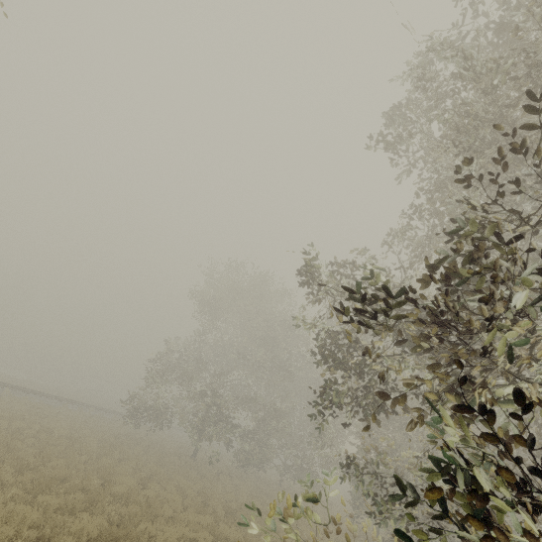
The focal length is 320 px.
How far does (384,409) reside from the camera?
719 cm

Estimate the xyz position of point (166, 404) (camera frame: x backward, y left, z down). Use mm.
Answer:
(-24952, 8170, 10625)

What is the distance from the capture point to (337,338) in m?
8.49

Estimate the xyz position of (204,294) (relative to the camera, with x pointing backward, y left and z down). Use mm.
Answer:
(-27288, 5628, 2098)

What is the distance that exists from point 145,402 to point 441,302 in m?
27.1

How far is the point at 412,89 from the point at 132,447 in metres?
26.1

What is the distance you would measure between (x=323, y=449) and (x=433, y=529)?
729 inches

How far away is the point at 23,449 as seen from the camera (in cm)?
1273

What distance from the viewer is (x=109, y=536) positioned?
7.75 m

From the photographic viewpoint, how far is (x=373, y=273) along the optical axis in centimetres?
387

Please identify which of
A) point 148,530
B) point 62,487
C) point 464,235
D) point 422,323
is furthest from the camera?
point 62,487

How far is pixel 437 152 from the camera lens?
6945mm

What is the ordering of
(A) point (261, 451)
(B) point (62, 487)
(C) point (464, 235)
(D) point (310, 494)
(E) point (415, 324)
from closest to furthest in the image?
(C) point (464, 235)
(E) point (415, 324)
(D) point (310, 494)
(B) point (62, 487)
(A) point (261, 451)

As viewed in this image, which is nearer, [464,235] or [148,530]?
[464,235]

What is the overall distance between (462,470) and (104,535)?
32.6 ft

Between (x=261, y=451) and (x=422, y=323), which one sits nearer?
(x=422, y=323)

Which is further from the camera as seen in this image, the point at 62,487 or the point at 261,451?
the point at 261,451

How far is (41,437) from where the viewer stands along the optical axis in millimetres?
15192

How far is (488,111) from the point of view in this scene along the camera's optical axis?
5840 millimetres

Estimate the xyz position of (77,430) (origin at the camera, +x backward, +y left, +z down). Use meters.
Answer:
(-20.22, 12.27, 10.21)
